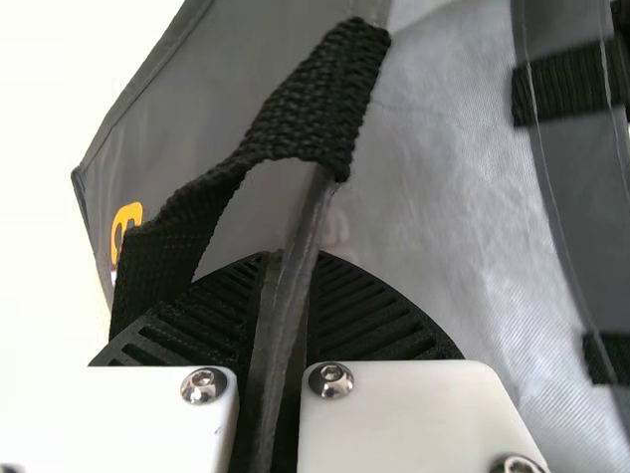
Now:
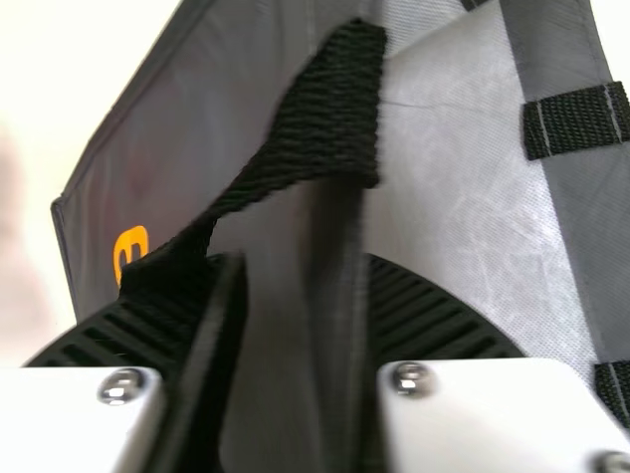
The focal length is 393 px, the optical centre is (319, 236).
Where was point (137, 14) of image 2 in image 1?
out of view
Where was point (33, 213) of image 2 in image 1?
out of view
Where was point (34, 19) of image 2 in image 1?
out of view
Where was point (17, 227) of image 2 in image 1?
out of view
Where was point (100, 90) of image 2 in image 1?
out of view
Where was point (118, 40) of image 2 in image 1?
out of view
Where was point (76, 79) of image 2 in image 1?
out of view
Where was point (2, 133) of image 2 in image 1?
out of view
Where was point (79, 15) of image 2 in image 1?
out of view
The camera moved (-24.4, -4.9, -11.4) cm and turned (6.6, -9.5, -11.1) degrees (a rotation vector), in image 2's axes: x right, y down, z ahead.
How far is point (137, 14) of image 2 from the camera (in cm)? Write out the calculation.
Same point in image 1: out of view, so can't triangulate
Estimated depth ≈ 46.0 cm
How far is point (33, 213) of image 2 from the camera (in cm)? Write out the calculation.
Same point in image 1: out of view, so can't triangulate
Estimated depth ≈ 37.8 cm
